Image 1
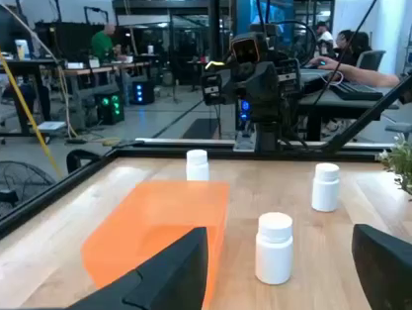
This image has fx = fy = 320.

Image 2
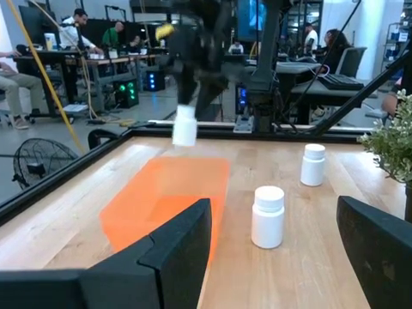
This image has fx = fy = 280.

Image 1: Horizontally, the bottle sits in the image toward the right.
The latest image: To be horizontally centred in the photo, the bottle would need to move left.
